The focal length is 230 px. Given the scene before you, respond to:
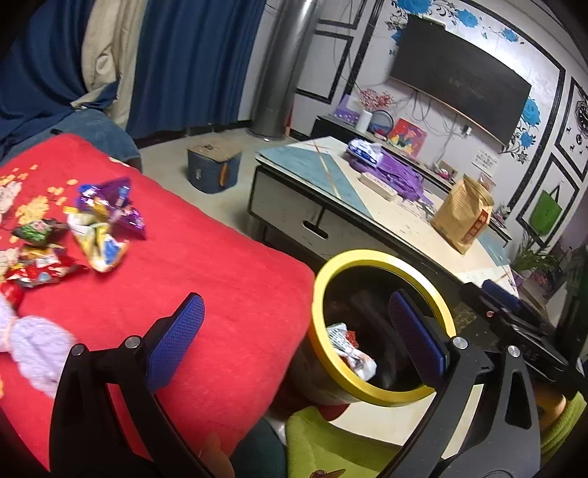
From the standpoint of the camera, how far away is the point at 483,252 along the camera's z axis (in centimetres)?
77.3

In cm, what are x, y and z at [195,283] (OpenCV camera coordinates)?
(-8.5, 4.3, 17.9)

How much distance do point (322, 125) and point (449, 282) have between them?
161.0 centimetres

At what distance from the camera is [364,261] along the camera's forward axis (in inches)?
15.05

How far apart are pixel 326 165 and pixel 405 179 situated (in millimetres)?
375

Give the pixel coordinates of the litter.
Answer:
[99,224]

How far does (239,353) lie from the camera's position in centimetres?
14.9

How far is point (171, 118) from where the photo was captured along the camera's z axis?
59.67 inches

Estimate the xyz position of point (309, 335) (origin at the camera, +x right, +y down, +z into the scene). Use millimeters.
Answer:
(19, 125, 257)

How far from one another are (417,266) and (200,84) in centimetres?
200.8

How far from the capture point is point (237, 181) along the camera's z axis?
4.559ft

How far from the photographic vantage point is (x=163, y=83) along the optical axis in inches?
48.05

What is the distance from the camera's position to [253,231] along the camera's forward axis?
1.122 metres

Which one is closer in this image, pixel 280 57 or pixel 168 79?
pixel 168 79

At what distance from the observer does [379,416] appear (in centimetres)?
52.0

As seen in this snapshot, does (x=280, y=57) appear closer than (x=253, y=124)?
Yes

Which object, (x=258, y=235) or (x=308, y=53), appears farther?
(x=308, y=53)

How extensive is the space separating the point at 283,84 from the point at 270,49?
0.437m

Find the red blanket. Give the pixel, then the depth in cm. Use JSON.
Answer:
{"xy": [220, 279], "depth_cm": 19.2}
